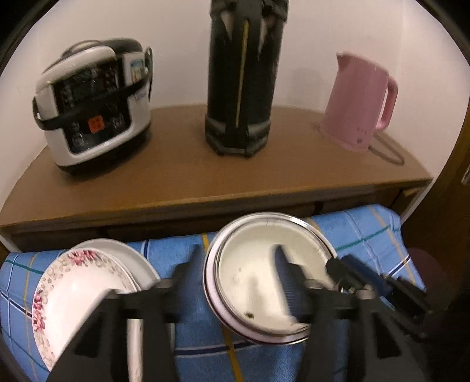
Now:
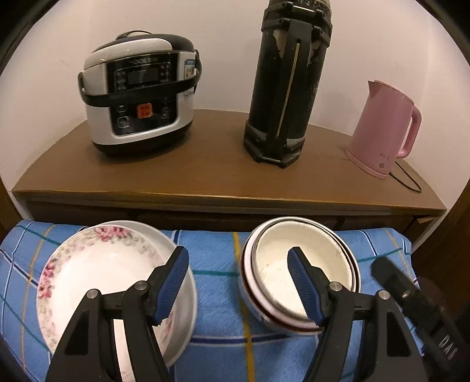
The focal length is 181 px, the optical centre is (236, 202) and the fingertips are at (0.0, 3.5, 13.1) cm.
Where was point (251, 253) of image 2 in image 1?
[214, 266]
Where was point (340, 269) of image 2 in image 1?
[318, 263]
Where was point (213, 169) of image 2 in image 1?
[174, 172]
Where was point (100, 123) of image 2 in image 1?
[57, 146]
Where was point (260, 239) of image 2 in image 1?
[223, 248]
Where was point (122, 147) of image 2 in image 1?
[82, 165]
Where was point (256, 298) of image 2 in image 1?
[221, 316]
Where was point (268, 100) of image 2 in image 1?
[222, 88]
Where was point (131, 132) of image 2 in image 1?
[88, 147]
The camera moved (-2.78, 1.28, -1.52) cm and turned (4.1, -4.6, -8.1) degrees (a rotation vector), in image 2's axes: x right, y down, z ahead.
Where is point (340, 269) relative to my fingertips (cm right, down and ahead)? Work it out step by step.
Match in image 1: (318, 263)
Lens distortion: too large to triangulate
Depth ~ 15.6 cm
Right of the camera ~ 10.9 cm
Down from the camera ~ 7.0 cm
From the fingertips = (right, down, depth) - fingertips = (10.9, 7.0, 15.6) - (0.0, 3.5, 13.1) = (10.9, 3.5, 2.5) cm
Between the fingers? no
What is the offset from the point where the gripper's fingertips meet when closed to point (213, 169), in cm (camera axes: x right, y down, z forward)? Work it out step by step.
Match in image 1: (174, 172)
Lens distortion: too large to triangulate
Depth ~ 26.1 cm
Right of the camera = (x - centre x) * depth / focal length = (213 - 236) * 26.1 / 181 = -3.3 cm
Down from the camera = (y - centre y) * depth / focal length = (169 - 202) * 26.1 / 181 = -4.8 cm
From the fingertips = (right, down, depth) - fingertips = (-3.3, -4.8, 26.1) - (0.0, 3.5, 13.1) = (-3.3, -8.3, 13.0) cm
Between the fingers? no
